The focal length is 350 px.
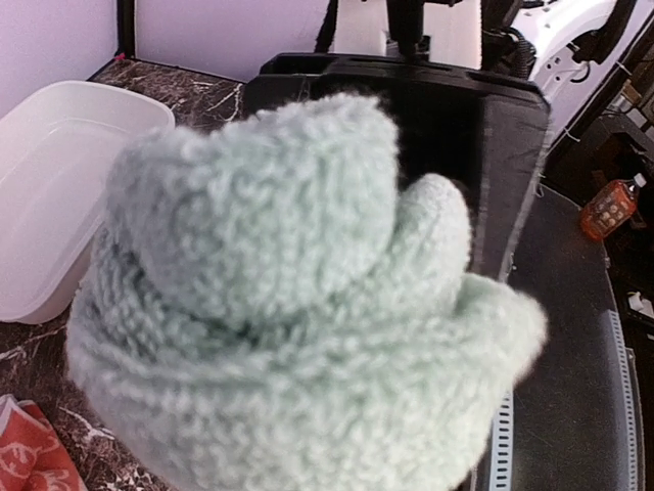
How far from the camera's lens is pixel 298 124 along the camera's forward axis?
0.05 meters

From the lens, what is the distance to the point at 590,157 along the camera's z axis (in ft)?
8.88

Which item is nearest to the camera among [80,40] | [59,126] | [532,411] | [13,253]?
[13,253]

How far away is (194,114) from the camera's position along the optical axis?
552 millimetres

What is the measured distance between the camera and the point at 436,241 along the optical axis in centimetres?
5.8

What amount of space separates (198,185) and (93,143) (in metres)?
0.56

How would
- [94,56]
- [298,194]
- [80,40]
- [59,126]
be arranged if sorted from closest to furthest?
[298,194], [59,126], [80,40], [94,56]

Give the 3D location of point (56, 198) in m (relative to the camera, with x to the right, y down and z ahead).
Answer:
(-0.363, -0.066, 0.390)

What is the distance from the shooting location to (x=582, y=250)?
0.64 meters

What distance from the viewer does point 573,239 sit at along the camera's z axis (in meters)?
0.65

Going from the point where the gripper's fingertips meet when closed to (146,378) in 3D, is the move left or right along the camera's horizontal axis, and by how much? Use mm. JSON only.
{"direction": "left", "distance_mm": 31}

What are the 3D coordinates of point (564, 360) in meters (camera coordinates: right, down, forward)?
(0.408, 0.188, 0.461)

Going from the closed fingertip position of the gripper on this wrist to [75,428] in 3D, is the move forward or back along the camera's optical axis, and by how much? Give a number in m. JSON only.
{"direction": "forward", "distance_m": 0.171}

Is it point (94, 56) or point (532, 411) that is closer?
point (532, 411)

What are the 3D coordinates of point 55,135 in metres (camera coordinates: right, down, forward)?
(-0.431, -0.183, 0.444)

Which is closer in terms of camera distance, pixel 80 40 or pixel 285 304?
pixel 285 304

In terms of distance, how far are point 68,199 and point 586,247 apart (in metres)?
1.00

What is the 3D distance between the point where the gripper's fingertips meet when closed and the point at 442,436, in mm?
50

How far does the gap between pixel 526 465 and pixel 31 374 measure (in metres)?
0.62

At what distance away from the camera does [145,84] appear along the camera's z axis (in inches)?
22.40

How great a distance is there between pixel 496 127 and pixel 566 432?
0.55 meters

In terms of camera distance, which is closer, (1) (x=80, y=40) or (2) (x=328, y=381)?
(2) (x=328, y=381)

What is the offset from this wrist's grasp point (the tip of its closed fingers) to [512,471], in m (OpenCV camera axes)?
(0.250, 0.237, 0.251)

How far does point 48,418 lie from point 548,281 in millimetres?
770

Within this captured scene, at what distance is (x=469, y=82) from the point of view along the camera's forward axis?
0.09m

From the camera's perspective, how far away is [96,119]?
463 millimetres

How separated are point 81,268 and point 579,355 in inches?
29.37
